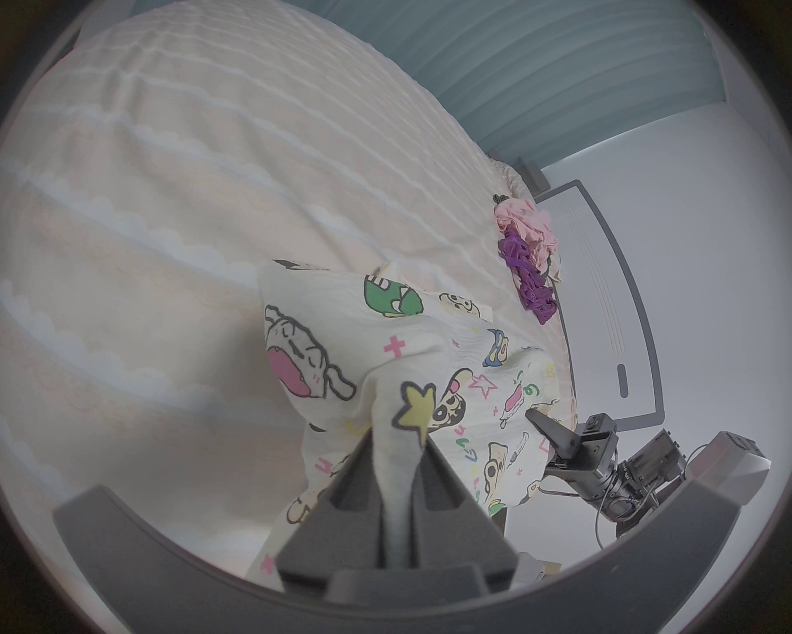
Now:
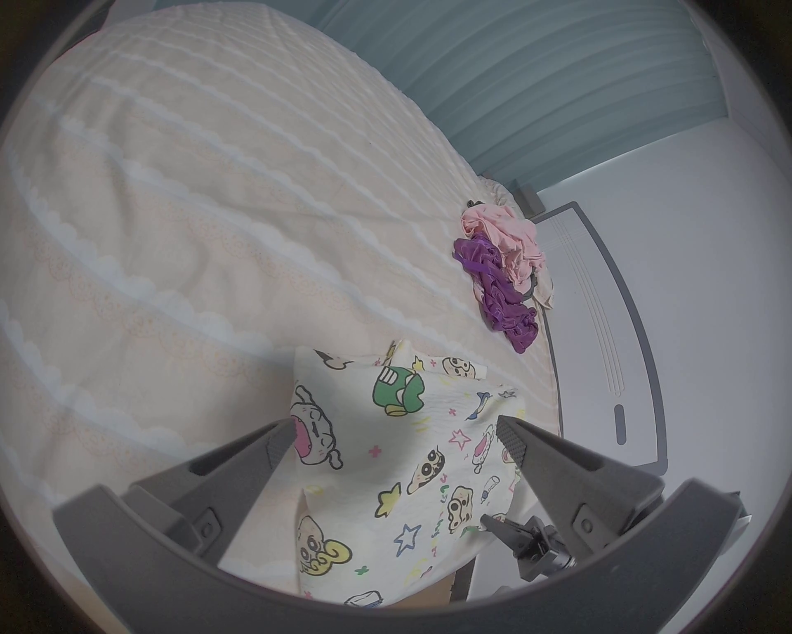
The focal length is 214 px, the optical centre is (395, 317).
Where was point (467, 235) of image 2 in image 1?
[501, 232]
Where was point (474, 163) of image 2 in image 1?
[483, 145]
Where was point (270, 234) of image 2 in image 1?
[436, 270]
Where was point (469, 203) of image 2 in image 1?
[496, 198]
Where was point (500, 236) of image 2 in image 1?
[527, 231]
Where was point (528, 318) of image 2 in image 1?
[549, 296]
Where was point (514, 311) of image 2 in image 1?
[540, 293]
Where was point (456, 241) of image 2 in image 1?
[499, 241]
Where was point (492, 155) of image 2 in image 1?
[498, 135]
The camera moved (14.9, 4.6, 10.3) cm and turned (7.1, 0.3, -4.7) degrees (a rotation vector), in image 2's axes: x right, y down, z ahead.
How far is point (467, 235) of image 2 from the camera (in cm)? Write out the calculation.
Match in image 1: (501, 232)
Lens distortion: too large to triangulate
Depth by eye ~ 47.7 cm
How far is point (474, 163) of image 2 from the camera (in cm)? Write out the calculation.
Match in image 1: (483, 145)
Lens distortion: too large to triangulate
Depth by eye ~ 123.2 cm
